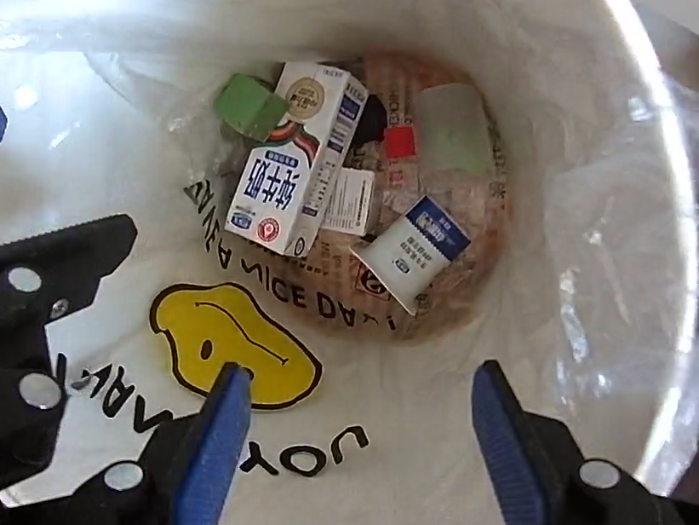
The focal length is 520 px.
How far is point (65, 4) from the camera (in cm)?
15.4
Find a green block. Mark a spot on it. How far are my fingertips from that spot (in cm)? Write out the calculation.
Where the fingertips would meet: at (363, 393), depth ~ 12.9 cm
Green block: at (248, 104), depth ~ 29.9 cm
Forward = object depth - fingertip depth = 29.9 - 12.9 = 17.0 cm
Right of the fingertips ~ -6.7 cm
Down from the fingertips ~ -12.3 cm
Total distance = sqrt(forward**2 + right**2 + down**2) = sqrt(17.0**2 + (-6.7)**2 + (-12.3)**2) = 22.0 cm
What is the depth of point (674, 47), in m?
0.32
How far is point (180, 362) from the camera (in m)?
0.26
